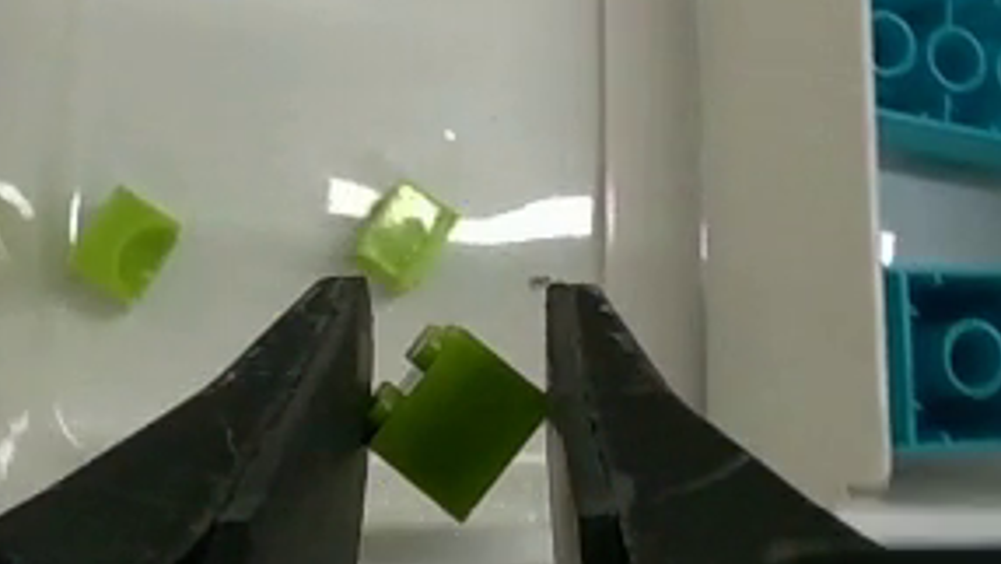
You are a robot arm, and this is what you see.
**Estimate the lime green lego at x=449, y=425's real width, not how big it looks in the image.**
Looks like 0.014 meters.

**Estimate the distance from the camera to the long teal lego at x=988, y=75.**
That's 0.275 meters.

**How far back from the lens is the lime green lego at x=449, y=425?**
It's 0.149 meters away.

